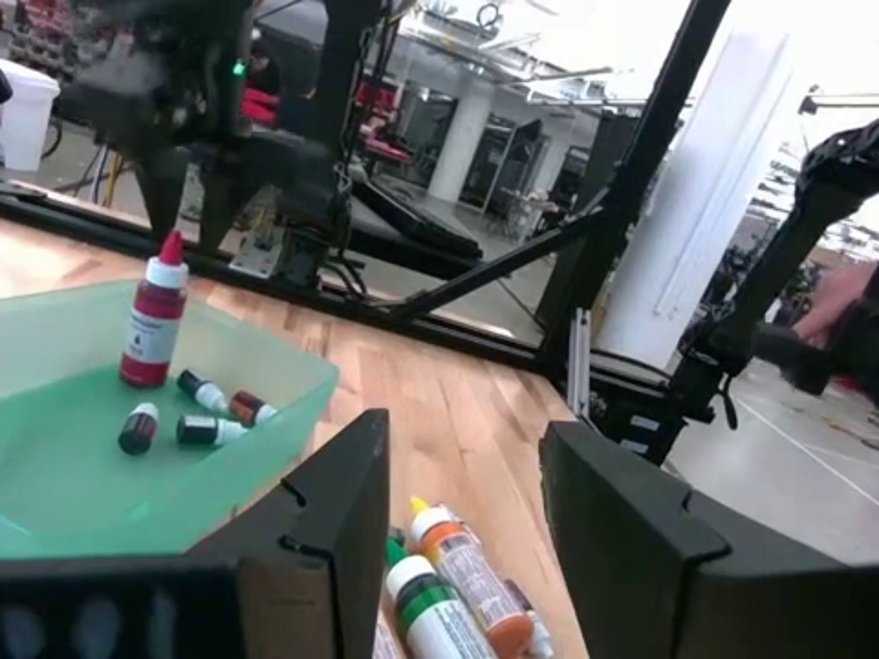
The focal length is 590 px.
<question>Self-check: in my camera frame, up or down to aim at the orange-labelled bottle?
1. down 2. up</question>
<answer>1. down</answer>
<question>In the direction the gripper is pointing, how far off is the orange-labelled bottle?
1. 30.4 inches 2. 14.6 inches 3. 7.0 inches</question>
<answer>3. 7.0 inches</answer>
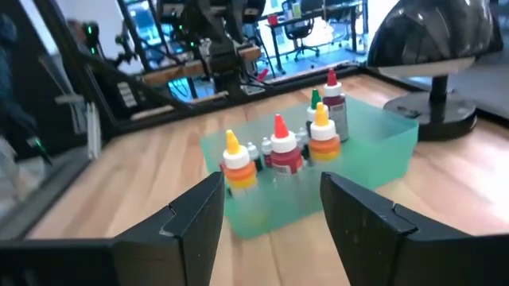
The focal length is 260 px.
<question>In the direction the gripper is pointing, how far off is the teal tray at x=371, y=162?
1. 6.7 inches 2. 4.7 inches</question>
<answer>1. 6.7 inches</answer>
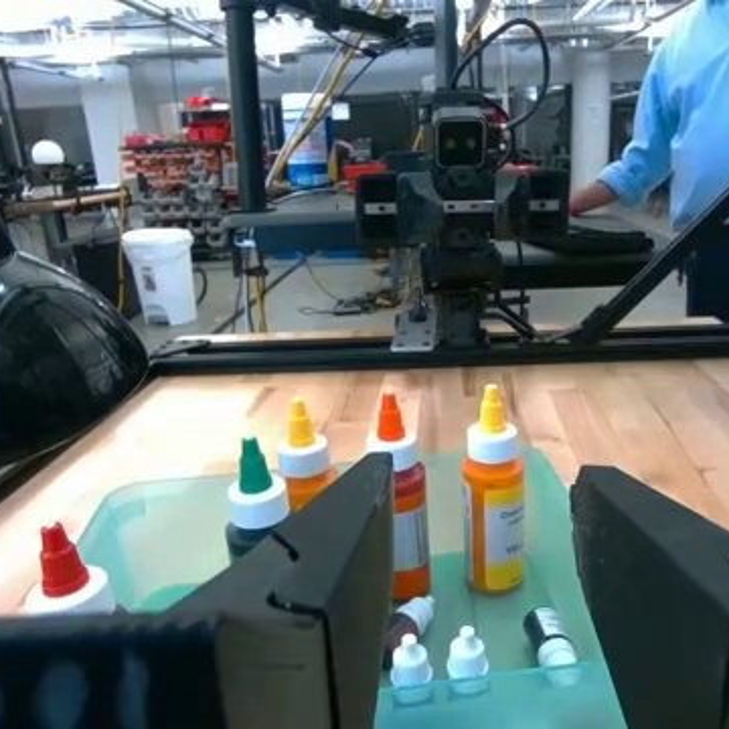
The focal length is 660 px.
<question>In the direction the gripper is pointing, how far off is the translucent teal tray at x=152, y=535?
1. 4.0 inches 2. 19.1 inches 3. 1.8 inches 4. 8.7 inches</question>
<answer>4. 8.7 inches</answer>
